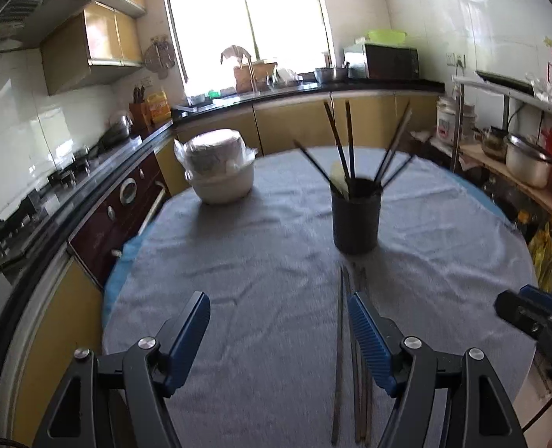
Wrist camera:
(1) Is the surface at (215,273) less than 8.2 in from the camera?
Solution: no
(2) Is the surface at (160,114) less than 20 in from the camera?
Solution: no
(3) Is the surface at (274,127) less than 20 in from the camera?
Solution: no
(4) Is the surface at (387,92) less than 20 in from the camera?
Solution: no
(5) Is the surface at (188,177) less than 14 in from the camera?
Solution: no
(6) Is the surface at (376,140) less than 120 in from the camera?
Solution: yes
